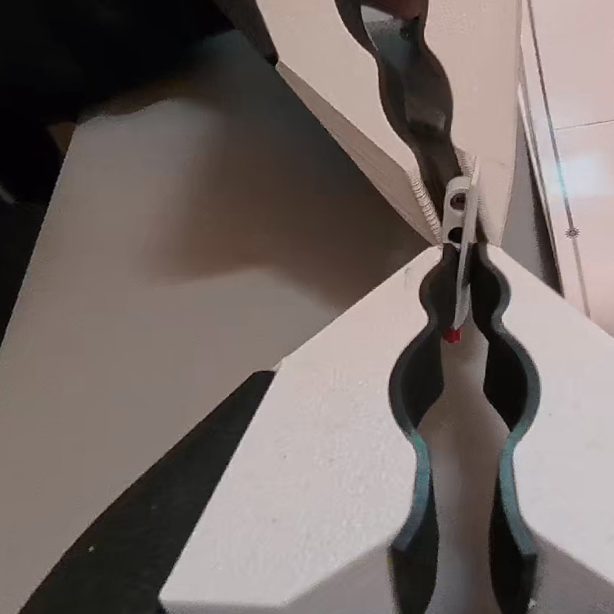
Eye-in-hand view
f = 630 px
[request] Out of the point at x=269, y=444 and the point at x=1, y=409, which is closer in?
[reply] point at x=269, y=444
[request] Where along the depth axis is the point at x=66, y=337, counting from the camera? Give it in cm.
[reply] 25.4
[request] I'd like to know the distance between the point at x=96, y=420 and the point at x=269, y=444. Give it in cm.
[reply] 15.7
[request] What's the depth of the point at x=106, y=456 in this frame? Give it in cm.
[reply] 22.0
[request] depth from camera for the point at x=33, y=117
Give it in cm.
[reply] 34.5
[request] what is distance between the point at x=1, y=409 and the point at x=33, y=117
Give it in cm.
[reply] 16.2
